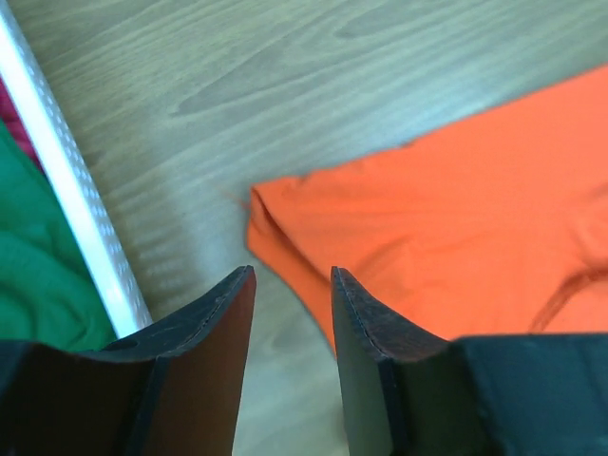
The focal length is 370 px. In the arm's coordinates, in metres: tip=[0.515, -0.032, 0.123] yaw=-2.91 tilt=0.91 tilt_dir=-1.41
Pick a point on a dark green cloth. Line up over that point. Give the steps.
Dark green cloth: at (38, 275)
Spot straight below the gripper: (283, 260)
Error right in the picture ≈ -0.124 m
Error up in the picture ≈ -0.005 m
Picture right, in the arm's axes = (cos(yaw), sin(yaw)) = (cos(-2.91), sin(-2.91)) = (-0.973, -0.230)
Picture up, in the arm's axes = (-sin(yaw), cos(yaw)) = (0.230, -0.973)
Move = error right · picture right + error up · picture up = -0.124 · (-0.973, -0.230) + (-0.005) · (0.230, -0.973) = (0.120, 0.033) m
Target = tip + move = (0.515, -0.032) + (0.120, 0.033) = (0.635, 0.001) m
Length of the move = √(0.120² + 0.033²) = 0.124 m
Lined up already (within 0.02 m)? 0.124 ≥ 0.02, so no
